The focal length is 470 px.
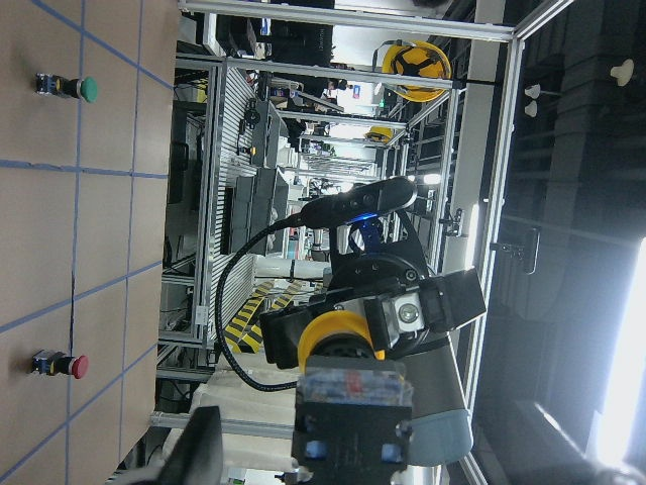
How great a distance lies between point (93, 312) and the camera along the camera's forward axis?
917 mm

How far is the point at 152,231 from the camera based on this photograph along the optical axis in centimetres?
114.5

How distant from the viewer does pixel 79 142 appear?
817mm

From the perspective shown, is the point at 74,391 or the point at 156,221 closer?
the point at 74,391

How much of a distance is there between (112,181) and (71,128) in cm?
16.9

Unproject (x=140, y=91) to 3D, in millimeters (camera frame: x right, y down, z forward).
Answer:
(-415, -328, 1028)

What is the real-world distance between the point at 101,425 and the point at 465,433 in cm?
85.1

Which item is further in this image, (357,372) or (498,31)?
(498,31)

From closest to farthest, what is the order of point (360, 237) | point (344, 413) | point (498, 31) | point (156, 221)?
point (344, 413) → point (360, 237) → point (156, 221) → point (498, 31)

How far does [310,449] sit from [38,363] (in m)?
0.725

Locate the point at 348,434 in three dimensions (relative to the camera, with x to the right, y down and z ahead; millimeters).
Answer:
(7, 76, 187)

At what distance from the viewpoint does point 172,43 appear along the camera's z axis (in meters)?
1.179

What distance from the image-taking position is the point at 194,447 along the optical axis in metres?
0.112

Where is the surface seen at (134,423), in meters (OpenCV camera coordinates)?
(-0.479, 0.442, 1.149)

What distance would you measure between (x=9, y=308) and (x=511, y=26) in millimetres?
1294

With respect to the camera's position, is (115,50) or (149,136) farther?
(149,136)

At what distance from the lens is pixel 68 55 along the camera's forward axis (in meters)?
0.764

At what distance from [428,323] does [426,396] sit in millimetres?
181

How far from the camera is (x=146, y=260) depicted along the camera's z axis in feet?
3.697

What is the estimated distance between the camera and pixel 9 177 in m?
0.654

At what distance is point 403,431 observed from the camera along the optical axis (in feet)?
0.611

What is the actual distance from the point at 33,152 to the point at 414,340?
0.682 m

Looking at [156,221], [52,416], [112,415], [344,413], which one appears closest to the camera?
[344,413]
